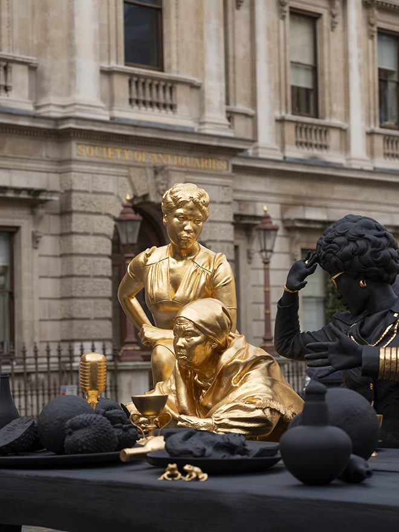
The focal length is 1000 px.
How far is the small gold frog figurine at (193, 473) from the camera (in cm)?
334.8
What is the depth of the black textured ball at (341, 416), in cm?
341.8
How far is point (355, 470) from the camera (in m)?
3.211
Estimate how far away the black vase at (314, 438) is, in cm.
308.6
